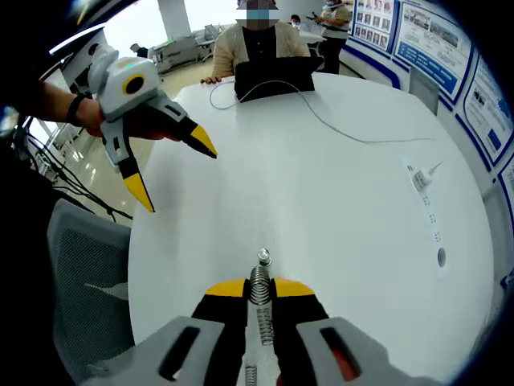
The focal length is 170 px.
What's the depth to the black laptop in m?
0.349 meters.
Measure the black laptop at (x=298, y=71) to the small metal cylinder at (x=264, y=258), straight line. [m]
The distance is about 0.450 meters.
